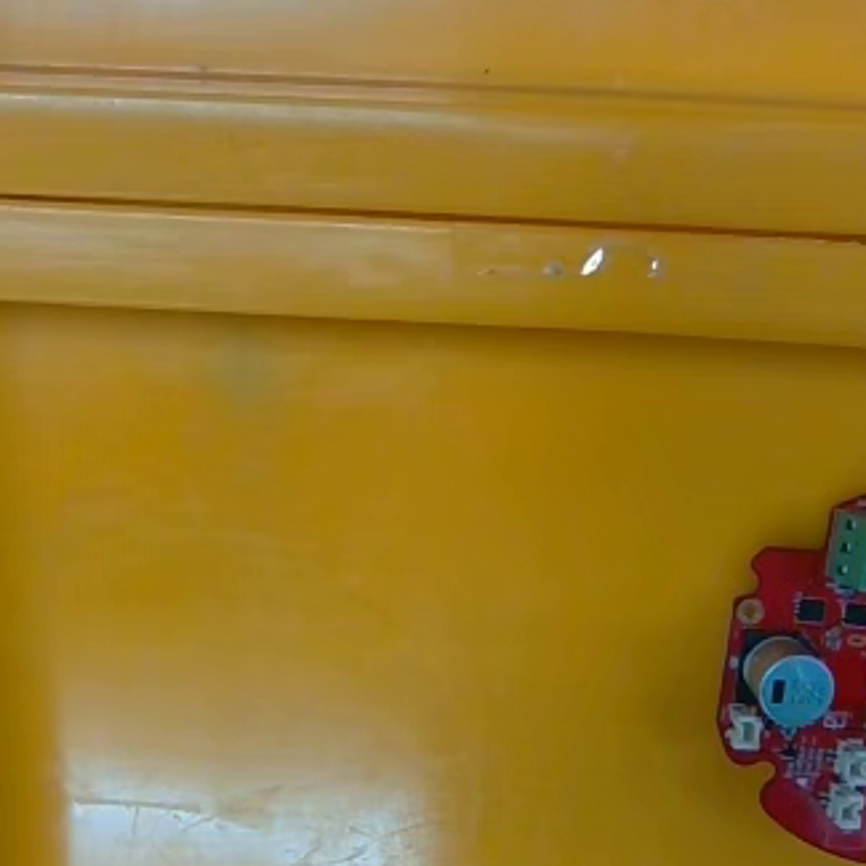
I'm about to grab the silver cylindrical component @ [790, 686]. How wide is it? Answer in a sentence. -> The silver cylindrical component @ [790, 686] measures 2.1 centimetres across.
